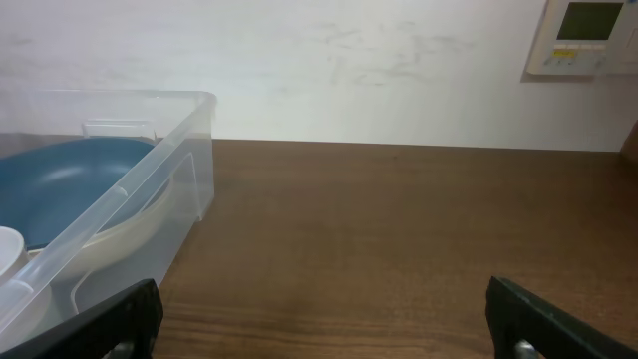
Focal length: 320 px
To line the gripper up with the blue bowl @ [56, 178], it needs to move thirty-two centimetres left.
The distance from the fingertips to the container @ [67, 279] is sixteen centimetres.
